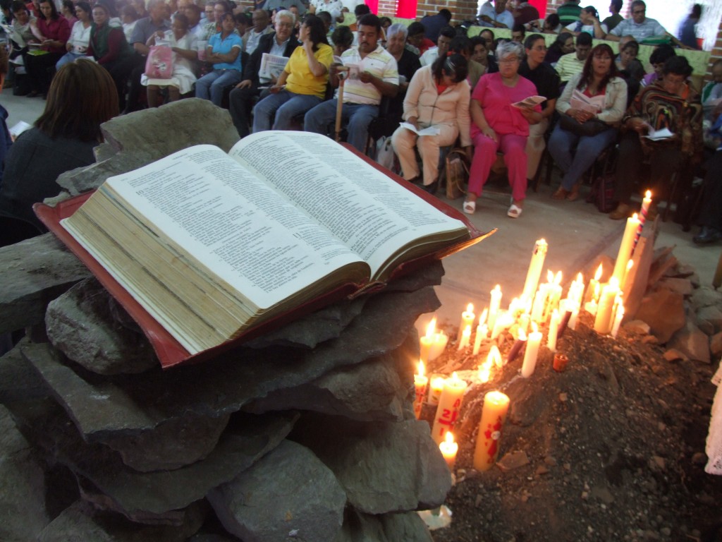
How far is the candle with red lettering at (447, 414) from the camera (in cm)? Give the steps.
Opposite edges: (457, 377), (436, 443)
True size: about 25.0 cm
Size in pixels = sqrt((457 - 436)^2 + (443 - 377)^2) = 69 px
Focal length: about 610 px
Distance = focal length * true size / size in pixels = 610 * 25.0 / 69 = 221.0 cm
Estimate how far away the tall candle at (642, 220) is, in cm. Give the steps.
Opposite edges: (651, 190), (631, 251)
True size: about 32.9 cm
Size in pixels = sqrt((651 - 631)^2 + (251 - 190)^2) = 64 px
Distance = focal length * true size / size in pixels = 610 * 32.9 / 64 = 313.6 cm
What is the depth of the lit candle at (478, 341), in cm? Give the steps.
Opposite edges: (483, 324), (477, 354)
True size: about 14.6 cm
Size in pixels = sqrt((483 - 477)^2 + (354 - 324)^2) = 31 px
Distance = focal length * true size / size in pixels = 610 * 14.6 / 31 = 287.3 cm
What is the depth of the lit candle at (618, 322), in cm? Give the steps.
Opposite edges: (621, 301), (612, 338)
True size: about 17.8 cm
Size in pixels = sqrt((621 - 612)^2 + (338 - 301)^2) = 38 px
Distance = focal length * true size / size in pixels = 610 * 17.8 / 38 = 285.7 cm
